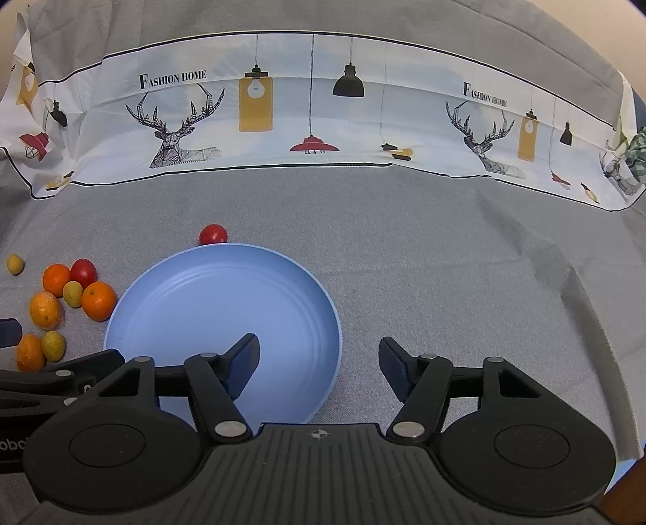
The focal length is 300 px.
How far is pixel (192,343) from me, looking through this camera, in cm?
24.2 centimetres

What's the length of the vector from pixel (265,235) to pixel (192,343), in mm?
151 millimetres

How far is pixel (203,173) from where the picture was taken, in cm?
41.6 centimetres

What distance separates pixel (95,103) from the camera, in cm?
39.7 centimetres

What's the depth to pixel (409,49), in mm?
445 millimetres

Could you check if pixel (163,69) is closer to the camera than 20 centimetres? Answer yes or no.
no

